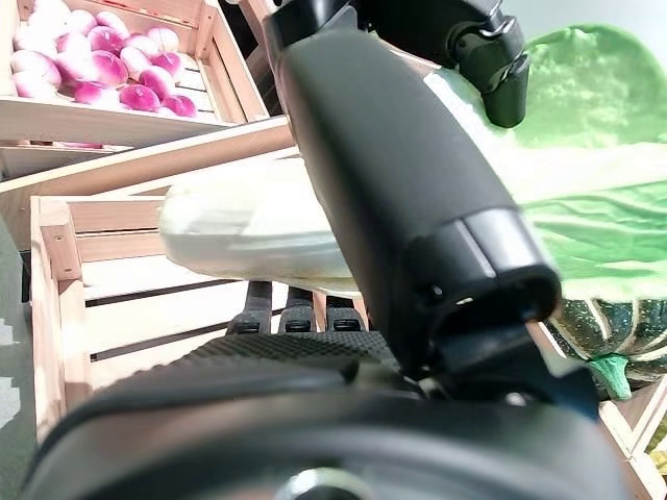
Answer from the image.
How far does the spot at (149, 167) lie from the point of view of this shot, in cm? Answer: 27.6 cm.
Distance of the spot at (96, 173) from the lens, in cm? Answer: 25.8 cm.
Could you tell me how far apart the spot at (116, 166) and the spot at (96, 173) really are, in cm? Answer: 1.6 cm.
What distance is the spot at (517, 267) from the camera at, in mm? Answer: 50 mm.
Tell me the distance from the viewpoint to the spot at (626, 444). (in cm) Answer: 12.2 cm.
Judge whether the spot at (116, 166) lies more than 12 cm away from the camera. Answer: Yes.
